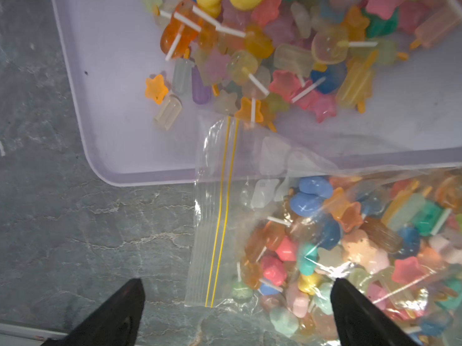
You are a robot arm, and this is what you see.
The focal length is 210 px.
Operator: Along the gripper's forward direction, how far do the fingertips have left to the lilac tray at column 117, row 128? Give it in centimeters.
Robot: Roughly 13.5 cm.
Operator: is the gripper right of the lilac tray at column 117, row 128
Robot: Yes.
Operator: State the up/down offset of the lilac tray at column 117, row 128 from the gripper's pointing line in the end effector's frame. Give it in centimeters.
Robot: 3.5 cm up.
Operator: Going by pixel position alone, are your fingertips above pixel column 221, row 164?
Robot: No.
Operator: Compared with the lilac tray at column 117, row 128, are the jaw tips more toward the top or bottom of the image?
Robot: Bottom.
